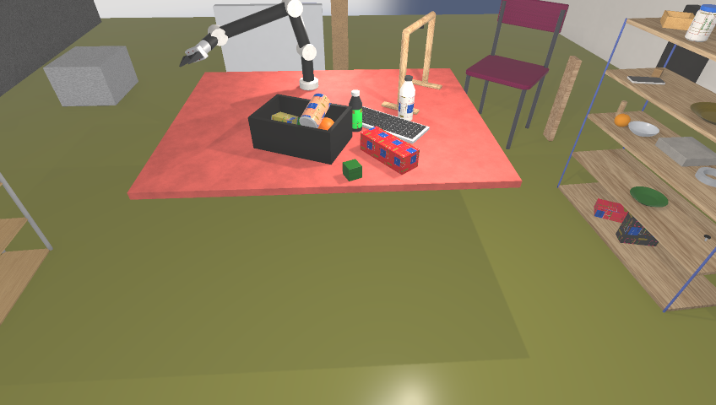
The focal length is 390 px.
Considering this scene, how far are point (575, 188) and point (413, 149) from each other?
156.8 cm

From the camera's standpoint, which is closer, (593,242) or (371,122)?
(371,122)

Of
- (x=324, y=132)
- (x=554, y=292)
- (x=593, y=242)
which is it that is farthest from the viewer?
(x=593, y=242)

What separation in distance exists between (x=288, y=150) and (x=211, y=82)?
777 millimetres

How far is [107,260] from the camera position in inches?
75.51

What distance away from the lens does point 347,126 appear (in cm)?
138.2

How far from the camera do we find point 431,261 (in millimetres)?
1919

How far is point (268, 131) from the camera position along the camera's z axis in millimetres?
1326

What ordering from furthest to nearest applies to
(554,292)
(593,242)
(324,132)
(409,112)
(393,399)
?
(593,242) → (554,292) → (409,112) → (393,399) → (324,132)

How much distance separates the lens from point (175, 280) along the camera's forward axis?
5.981 ft

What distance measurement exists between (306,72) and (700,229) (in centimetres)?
187.3

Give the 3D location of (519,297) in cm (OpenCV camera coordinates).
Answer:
(72.2, 42.4, 175.8)

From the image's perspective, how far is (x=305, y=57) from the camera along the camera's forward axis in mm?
1685

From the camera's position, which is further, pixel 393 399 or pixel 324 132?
pixel 393 399

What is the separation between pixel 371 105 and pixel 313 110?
0.448 meters

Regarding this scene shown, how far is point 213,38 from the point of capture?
1569 mm

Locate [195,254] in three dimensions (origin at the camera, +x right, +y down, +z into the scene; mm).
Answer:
(-805, 257, 1951)

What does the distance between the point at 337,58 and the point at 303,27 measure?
40.64 inches

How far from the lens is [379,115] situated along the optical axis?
61.42 inches

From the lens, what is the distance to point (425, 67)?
5.795 feet

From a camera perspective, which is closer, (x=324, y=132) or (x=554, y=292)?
(x=324, y=132)

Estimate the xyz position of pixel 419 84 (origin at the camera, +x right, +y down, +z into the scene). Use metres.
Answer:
(0.284, -0.546, 1.826)

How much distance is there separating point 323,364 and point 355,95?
1.017 m
